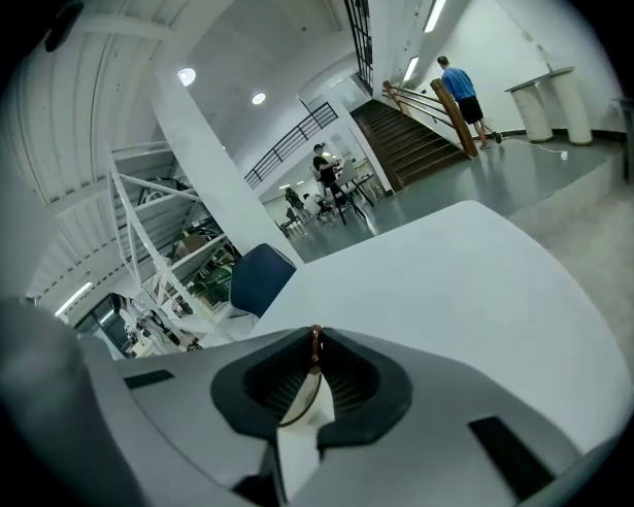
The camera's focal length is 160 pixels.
1. Of the two, the spot at pixel (304, 280) and the spot at pixel (386, 189), which is closest to the camera? Answer in a sentence.
The spot at pixel (304, 280) and the spot at pixel (386, 189) differ in depth, and the closer of them is the spot at pixel (304, 280).
2. Give the depth of the spot at pixel (252, 278) relative to the camera. Give it in inches. Answer in a sentence.
In camera coordinates, the spot at pixel (252, 278) has a depth of 34.4 inches.
3. Which of these two is further from the camera: the spot at pixel (393, 193), the spot at pixel (369, 261)? Answer in a sentence.
Between the spot at pixel (393, 193) and the spot at pixel (369, 261), the greater distance from the camera belongs to the spot at pixel (393, 193).
4. What's the distance from my viewpoint to the spot at pixel (421, 341)? Give it in inches. Answer in a sentence.
The range from the camera to the spot at pixel (421, 341) is 5.8 inches.
5. How far off is the spot at pixel (422, 325) from whoever took this picture? Give it in inches. Answer in a sentence.
The distance from the camera to the spot at pixel (422, 325) is 6.4 inches.
